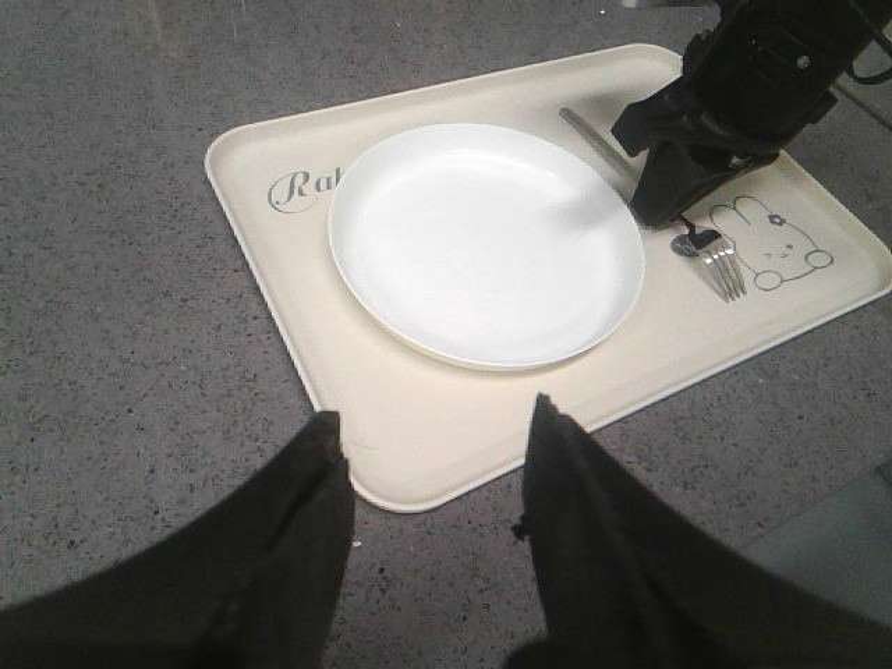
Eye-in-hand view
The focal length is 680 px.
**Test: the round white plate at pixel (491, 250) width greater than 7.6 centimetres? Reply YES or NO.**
YES

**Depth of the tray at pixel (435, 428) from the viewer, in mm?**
approximately 333 millimetres

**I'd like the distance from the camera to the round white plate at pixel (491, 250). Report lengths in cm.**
approximately 40.2 centimetres

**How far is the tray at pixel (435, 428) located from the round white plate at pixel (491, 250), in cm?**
approximately 12.0 centimetres

